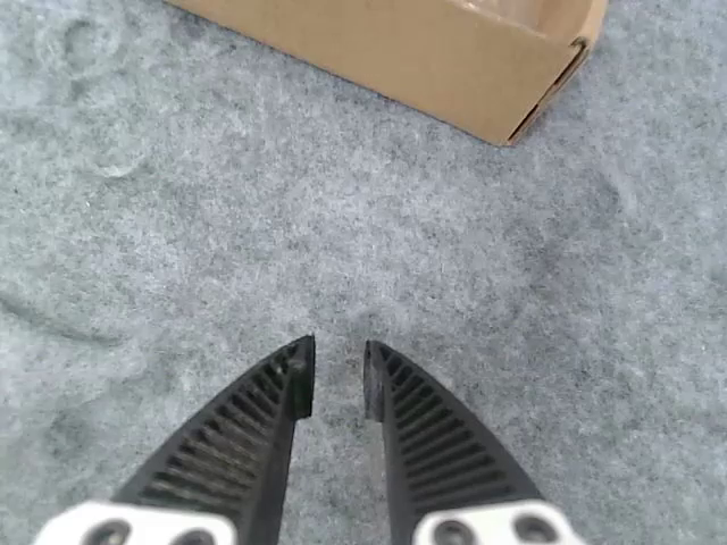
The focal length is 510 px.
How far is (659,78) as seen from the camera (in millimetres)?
198

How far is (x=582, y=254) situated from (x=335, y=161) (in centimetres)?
8.9

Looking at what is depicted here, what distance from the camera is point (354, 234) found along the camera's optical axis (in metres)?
0.165

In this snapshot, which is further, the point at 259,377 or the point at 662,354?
the point at 662,354

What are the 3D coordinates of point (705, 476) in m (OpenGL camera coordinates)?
(0.104, -0.063, -0.159)

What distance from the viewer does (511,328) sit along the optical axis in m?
0.163

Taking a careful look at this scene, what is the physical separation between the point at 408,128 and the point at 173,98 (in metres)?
0.079

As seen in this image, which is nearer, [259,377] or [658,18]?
[259,377]

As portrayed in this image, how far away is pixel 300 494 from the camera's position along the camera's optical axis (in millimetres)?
143

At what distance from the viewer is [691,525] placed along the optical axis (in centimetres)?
15.5

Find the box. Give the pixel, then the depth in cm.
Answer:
(398,51), 15.9 cm

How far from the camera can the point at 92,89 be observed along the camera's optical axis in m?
0.167

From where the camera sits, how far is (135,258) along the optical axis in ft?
0.505

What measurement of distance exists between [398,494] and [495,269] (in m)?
0.093

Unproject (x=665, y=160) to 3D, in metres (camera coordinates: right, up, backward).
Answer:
(0.107, 0.041, -0.188)

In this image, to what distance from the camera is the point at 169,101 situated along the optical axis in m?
0.169

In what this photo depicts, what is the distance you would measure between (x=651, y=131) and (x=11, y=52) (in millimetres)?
224
